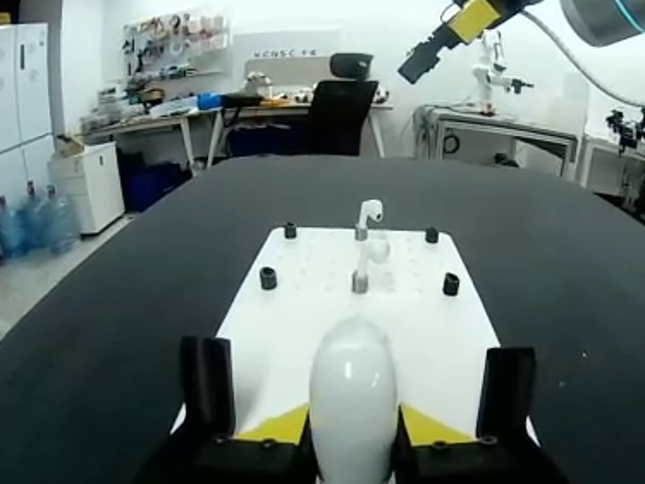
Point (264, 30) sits 2.7 m from the camera.
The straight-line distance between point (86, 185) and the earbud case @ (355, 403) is 2.7 m.
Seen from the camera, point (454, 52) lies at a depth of 2.6 m.
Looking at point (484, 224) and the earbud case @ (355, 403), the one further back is point (484, 224).
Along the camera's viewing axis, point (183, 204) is 0.4 m out.
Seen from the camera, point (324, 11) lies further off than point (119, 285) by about 2.3 m.
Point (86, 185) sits 2.1 m from the camera.
